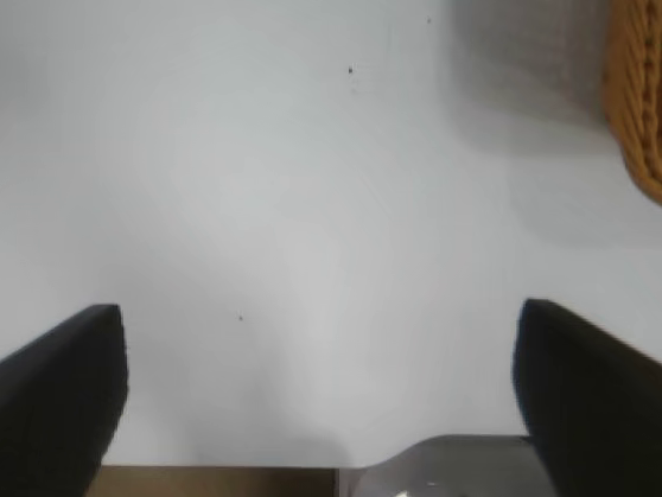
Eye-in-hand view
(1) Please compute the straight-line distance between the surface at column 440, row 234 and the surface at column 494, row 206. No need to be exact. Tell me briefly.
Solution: 4 centimeters or so.
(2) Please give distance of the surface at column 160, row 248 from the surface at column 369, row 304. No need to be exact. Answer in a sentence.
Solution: It comes to 13 centimeters.
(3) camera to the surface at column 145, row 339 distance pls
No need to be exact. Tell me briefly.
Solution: 37 centimeters.
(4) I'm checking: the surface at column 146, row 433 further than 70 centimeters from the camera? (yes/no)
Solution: no
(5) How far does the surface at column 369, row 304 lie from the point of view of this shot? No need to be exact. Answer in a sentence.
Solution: It's about 38 centimeters away.
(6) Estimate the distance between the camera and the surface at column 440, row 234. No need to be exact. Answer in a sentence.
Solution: The camera is 37 centimeters from the surface at column 440, row 234.
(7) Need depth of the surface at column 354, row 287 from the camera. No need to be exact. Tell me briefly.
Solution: Close to 37 centimeters.
